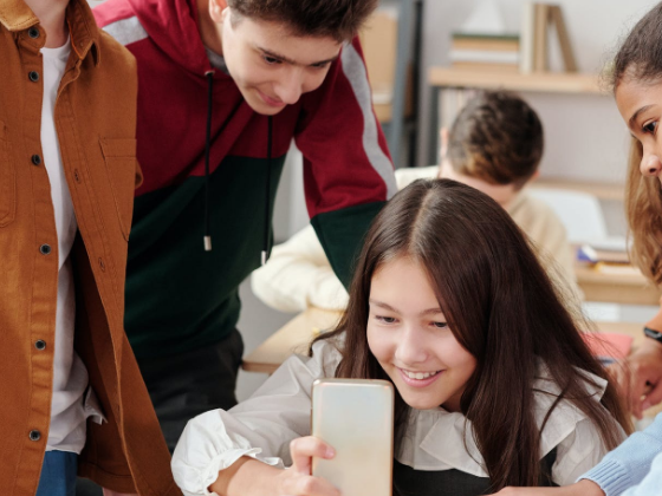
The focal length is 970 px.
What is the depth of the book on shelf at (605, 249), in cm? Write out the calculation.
Edges: (575, 251), (627, 250)
Actual size ≈ 16.1 cm
Size in the image = √((627 - 575)² + (251 - 250)²) = 52 px
Distance from the camera = focal length · actual size / size in the image = 970 · 16.1 / 52 = 300.3 cm
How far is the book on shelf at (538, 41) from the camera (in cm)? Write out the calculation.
Edges: (547, 2), (547, 72)
Actual size ≈ 30.1 cm
Size in the image = 72 - 2 = 70 px
Distance from the camera = focal length · actual size / size in the image = 970 · 30.1 / 70 = 417.1 cm
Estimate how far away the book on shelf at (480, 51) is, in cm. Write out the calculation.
Edges: (449, 50), (520, 53)
Actual size ≈ 30.6 cm
Size in the image = √((520 - 449)² + (53 - 50)²) = 71 px
Distance from the camera = focal length · actual size / size in the image = 970 · 30.6 / 71 = 418.1 cm
